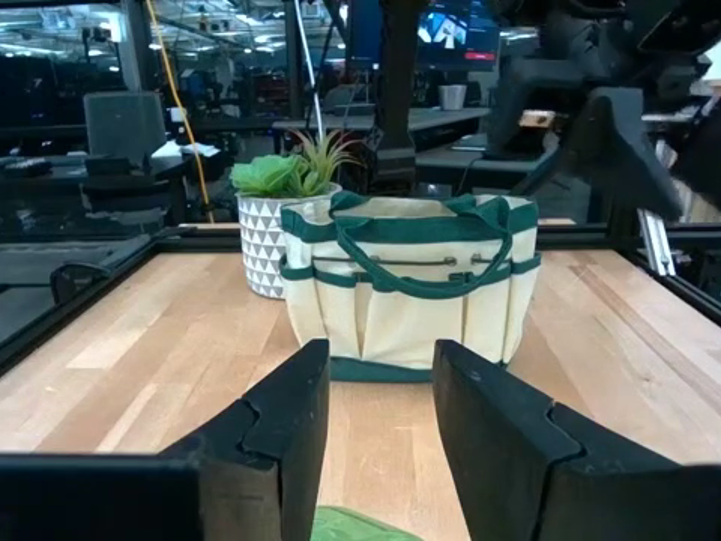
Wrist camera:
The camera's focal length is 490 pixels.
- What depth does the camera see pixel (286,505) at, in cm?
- Depth: 6.0 cm.
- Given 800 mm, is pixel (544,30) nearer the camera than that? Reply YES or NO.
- YES
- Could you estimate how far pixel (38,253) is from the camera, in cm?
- Pixel (38,253) sits about 323.1 cm away.
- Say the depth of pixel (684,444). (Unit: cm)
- Close to 35.6 cm.
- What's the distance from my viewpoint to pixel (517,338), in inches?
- The depth is 16.5 in.
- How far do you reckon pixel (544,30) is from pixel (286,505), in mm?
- 424 mm or so.
